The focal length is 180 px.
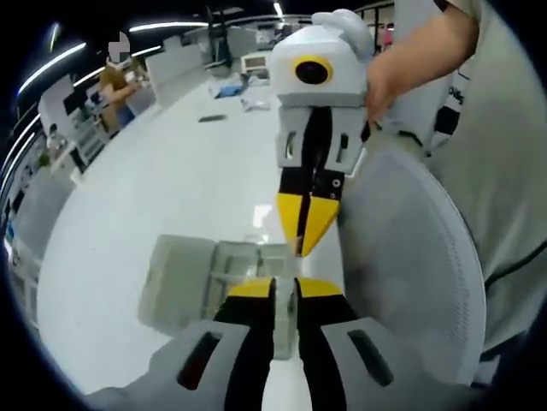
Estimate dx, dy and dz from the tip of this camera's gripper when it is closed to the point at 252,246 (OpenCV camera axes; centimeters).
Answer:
(-4.0, 1.7, 13.3)

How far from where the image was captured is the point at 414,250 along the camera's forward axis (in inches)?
7.92

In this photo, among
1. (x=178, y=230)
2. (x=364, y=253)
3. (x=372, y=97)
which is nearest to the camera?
(x=372, y=97)

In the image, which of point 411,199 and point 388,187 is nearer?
point 411,199

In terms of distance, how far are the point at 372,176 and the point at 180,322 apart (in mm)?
377

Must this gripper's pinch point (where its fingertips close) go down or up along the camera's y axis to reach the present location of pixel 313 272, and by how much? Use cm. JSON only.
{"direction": "down", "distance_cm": 6.5}

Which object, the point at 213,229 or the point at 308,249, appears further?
the point at 213,229

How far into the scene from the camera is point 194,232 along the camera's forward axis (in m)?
0.318

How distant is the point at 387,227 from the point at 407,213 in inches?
1.65

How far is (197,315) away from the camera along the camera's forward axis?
0.199 m

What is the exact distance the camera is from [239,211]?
34.9 centimetres

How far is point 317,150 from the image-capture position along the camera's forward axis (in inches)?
6.33

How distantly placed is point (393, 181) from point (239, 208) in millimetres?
282

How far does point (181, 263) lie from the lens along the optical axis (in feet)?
0.869

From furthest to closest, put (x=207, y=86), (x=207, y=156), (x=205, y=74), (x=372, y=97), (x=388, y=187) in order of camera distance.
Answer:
(x=205, y=74)
(x=207, y=86)
(x=207, y=156)
(x=388, y=187)
(x=372, y=97)

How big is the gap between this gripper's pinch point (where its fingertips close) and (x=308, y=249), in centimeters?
2.8

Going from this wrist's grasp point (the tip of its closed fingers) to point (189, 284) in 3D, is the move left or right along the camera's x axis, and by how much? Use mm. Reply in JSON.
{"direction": "left", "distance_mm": 145}

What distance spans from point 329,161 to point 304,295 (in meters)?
0.097

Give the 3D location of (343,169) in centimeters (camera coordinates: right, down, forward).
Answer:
(4.6, -2.2, 13.0)

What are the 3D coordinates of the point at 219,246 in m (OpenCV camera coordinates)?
(-0.094, 0.070, 0.257)

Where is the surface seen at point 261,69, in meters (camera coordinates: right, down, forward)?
(-0.128, -0.855, 0.972)

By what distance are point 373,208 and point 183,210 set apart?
37.3cm

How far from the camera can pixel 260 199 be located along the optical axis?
36.5cm

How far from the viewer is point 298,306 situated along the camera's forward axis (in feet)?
0.249

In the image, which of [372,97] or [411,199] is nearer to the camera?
[372,97]

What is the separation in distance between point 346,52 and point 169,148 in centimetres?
61.9

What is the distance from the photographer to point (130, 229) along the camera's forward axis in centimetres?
31.6
